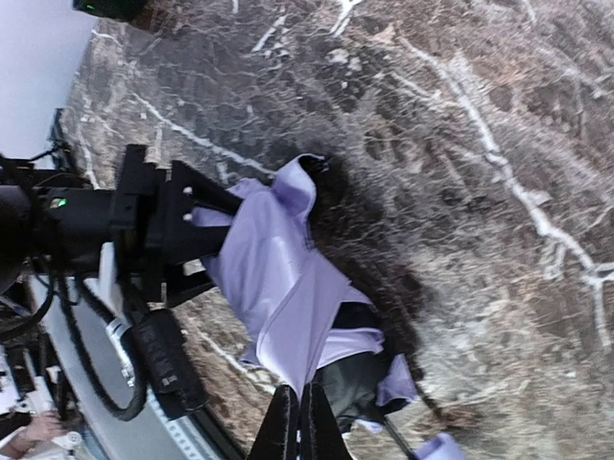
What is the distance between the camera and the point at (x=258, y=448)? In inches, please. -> 2.4in
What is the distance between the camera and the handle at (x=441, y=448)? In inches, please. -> 5.9in
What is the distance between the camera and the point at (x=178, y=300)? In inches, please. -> 8.7in
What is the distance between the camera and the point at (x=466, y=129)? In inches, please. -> 6.5in
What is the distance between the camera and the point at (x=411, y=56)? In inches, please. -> 7.0in
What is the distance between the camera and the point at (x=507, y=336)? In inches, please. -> 6.3in
